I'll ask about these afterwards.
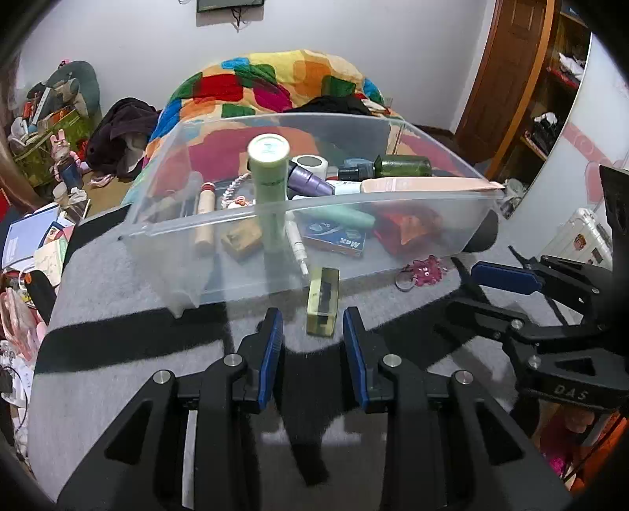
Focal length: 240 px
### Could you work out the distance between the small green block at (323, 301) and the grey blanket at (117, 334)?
Approximately 5.6 in

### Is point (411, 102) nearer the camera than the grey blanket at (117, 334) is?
No

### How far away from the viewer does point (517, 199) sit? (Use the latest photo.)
Approximately 41.1 in

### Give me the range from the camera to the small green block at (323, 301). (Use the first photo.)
Approximately 5.2 in

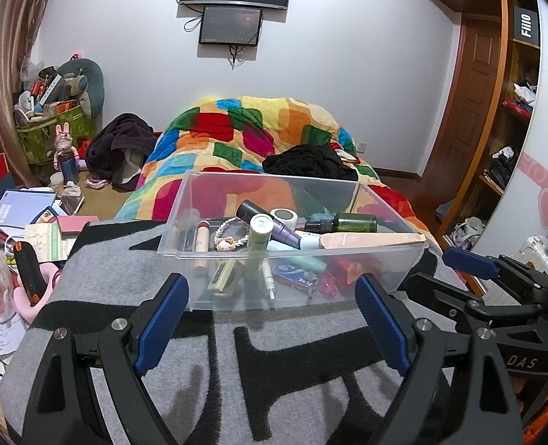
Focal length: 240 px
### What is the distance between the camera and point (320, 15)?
Approximately 46.4 in

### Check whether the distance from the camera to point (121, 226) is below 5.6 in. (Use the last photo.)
No

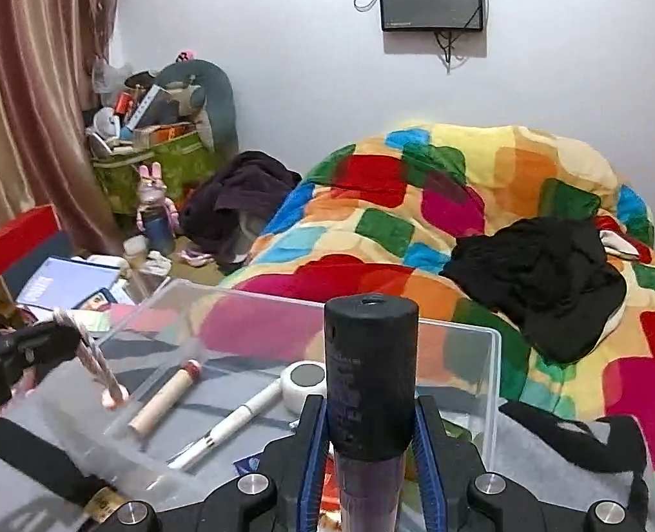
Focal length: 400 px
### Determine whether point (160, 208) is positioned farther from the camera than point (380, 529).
Yes

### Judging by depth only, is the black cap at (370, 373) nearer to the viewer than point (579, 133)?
Yes

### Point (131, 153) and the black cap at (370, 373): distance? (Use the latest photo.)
Approximately 73.2 in

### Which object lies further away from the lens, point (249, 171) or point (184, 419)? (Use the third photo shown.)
Point (249, 171)

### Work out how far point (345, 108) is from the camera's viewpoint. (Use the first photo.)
Approximately 25.5 in

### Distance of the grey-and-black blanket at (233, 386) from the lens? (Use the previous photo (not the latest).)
Approximately 5.6 in

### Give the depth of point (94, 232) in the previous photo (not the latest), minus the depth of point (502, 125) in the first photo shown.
-42.9 in

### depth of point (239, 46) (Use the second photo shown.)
Approximately 50.0 in

